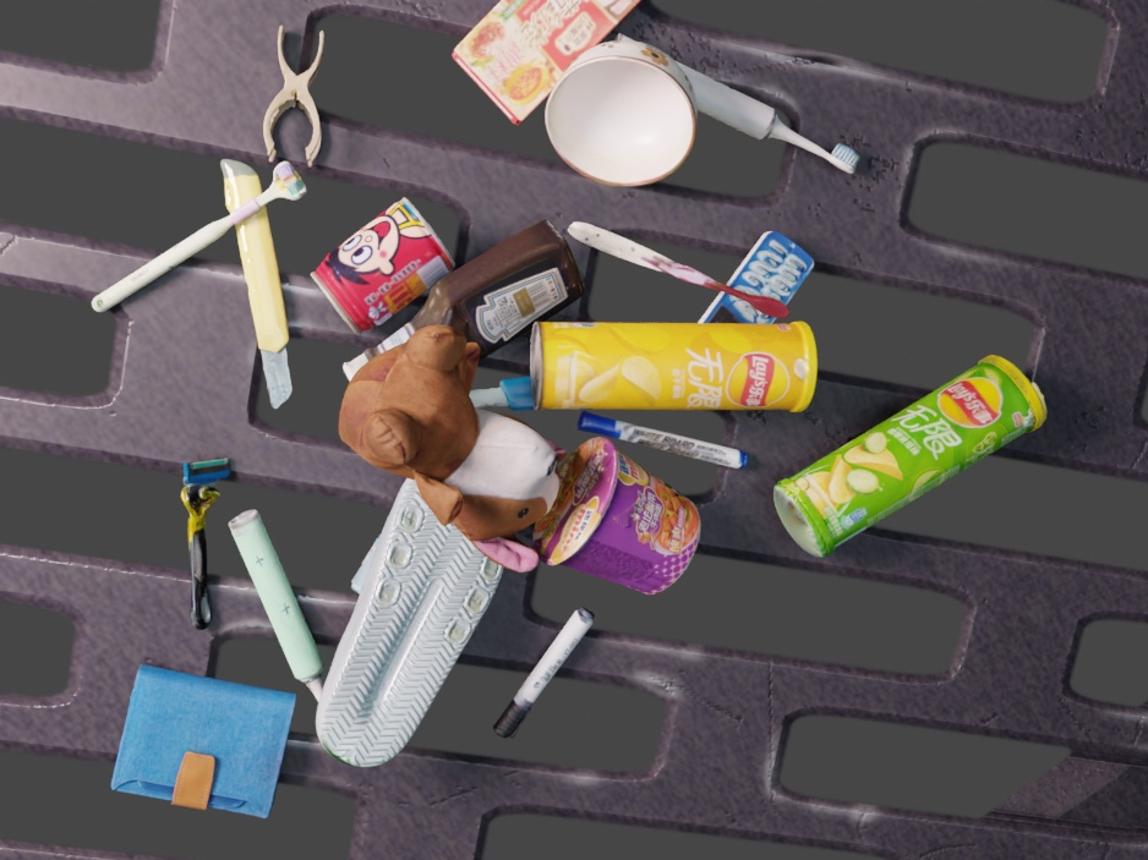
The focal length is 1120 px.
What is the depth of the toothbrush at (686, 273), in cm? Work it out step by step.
Edge pixels: (567, 227), (789, 312)
Real size parallel to the image plane ≈ 18.9 cm
Size in the image = √((789 − 567)² + (312 − 227)²) = 238 px
Depth = focal length × real size ÷ size in the image = 1120 × 18.9 ÷ 238 = 88.9 cm
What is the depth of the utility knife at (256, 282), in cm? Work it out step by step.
Edge pixels: (236, 160), (289, 397)
Real size parallel to the image plane ≈ 18.9 cm
Size in the image = √((289 − 236)² + (397 − 160)²) = 243 px
Depth = focal length × real size ÷ size in the image = 1120 × 18.9 ÷ 243 = 87.1 cm
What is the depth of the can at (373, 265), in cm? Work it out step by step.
Edge pixels: (333, 306), (434, 229)
Real size parallel to the image plane ≈ 9.7 cm
Size in the image = √((434 − 333)² + (306 − 229)²) = 127 px
Depth = focal length × real size ÷ size in the image = 1120 × 9.7 ÷ 127 = 85.5 cm
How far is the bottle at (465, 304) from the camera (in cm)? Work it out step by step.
Edge pixels: (348, 380), (569, 244)
Real size parallel to the image plane ≈ 20.1 cm
Size in the image = √((569 − 348)² + (380 − 244)²) = 259 px
Depth = focal length × real size ÷ size in the image = 1120 × 20.1 ÷ 259 = 86.9 cm
